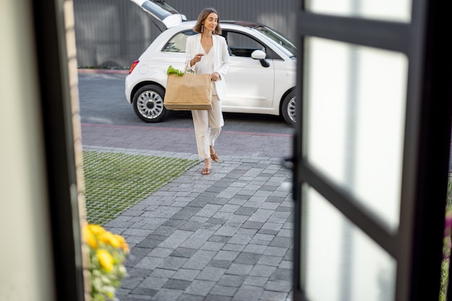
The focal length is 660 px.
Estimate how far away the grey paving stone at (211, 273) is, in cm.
536.3
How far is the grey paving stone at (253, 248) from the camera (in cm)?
589.8
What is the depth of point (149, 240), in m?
6.074
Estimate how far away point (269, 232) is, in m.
6.316
